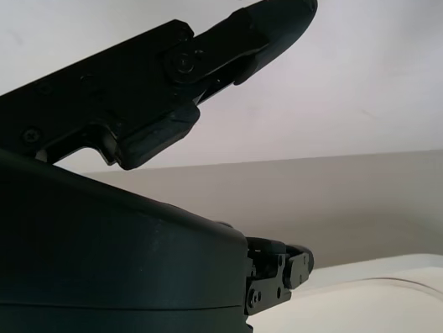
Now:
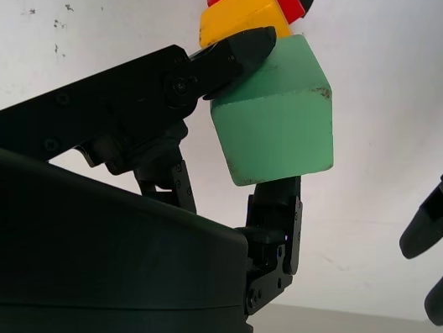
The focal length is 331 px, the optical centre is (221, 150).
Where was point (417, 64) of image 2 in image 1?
out of view
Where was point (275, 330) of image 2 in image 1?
[315, 176]
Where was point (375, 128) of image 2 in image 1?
out of view
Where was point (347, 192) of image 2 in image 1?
[385, 49]
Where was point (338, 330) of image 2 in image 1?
[366, 168]
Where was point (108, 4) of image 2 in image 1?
out of view
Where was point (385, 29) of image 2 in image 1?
out of view
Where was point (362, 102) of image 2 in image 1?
out of view
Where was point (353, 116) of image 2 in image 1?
out of view
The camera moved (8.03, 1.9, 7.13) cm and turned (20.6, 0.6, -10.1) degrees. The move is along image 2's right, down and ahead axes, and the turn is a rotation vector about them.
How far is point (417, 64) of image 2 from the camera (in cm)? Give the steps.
In image 1: out of view, so can't triangulate
Depth by eye ≈ 30.2 cm
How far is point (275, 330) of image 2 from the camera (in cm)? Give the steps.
In image 1: (315, 176)
Lens distortion: small
With the camera's turn undone = (315, 176) rotated by (-20.6, -0.6, 10.1) degrees = (303, 323)
Disparity in x = 303 - 275 = 28 px
Pixels from centre = 303 - 221 = 82 px
Depth = (focal length · move right - pixels from centre · move ahead) / disparity = (331 · 8.03 - 82 · 7.13) / 28 = (2657.93 - 584.66) / 28 = 2073.27 / 28 = 74.0 cm
